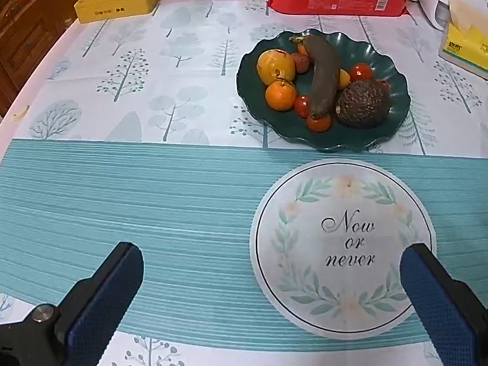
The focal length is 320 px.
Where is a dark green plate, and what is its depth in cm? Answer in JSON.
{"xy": [340, 139], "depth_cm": 38.5}
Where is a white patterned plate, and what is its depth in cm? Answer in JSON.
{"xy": [335, 226], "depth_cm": 32.9}
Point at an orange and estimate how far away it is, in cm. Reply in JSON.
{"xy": [279, 94], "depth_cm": 39.6}
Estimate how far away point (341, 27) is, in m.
0.554
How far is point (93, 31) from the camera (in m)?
0.558
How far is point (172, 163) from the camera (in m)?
0.373
